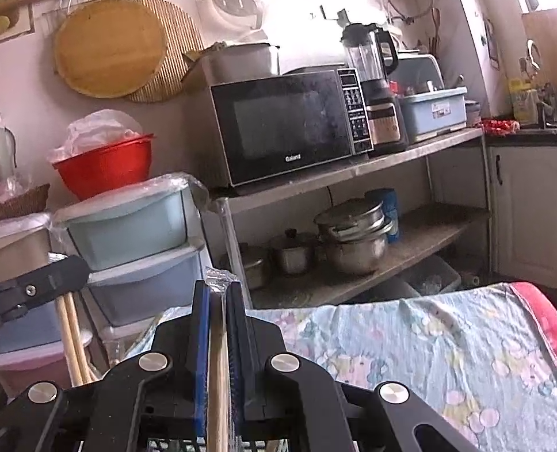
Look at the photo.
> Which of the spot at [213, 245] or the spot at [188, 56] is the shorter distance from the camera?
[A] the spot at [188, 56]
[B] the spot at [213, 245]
[A]
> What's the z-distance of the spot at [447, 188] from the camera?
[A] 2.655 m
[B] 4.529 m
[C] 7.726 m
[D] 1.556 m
[D]
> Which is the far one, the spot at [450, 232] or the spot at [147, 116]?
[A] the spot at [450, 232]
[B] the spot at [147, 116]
[A]
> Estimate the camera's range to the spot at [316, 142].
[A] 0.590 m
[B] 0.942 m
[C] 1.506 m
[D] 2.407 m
[B]
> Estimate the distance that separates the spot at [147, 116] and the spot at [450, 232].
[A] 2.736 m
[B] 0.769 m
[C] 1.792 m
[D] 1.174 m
[D]
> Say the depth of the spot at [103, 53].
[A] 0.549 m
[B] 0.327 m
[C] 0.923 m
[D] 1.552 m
[C]
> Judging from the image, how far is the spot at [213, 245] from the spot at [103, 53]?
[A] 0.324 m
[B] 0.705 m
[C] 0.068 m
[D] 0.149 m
[B]
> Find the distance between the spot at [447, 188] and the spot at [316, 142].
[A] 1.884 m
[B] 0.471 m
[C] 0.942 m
[C]
